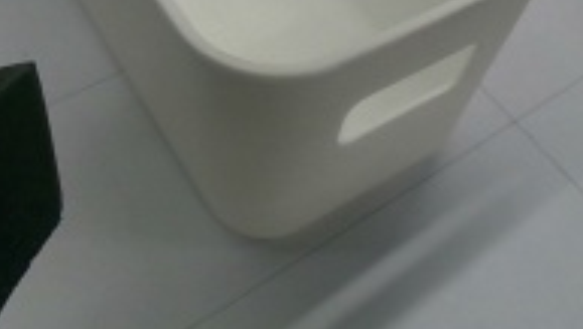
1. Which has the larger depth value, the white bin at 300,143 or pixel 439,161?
My answer is pixel 439,161.
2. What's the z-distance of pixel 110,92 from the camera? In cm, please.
Estimated at 23.0 centimeters.
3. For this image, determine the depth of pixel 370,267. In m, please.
Pixel 370,267 sits about 0.202 meters away.
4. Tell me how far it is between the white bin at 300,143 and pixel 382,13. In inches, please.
It comes to 4.2 inches.
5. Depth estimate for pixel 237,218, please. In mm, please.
Maybe 188 millimeters.
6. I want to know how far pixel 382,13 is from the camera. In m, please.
Roughly 0.235 meters.
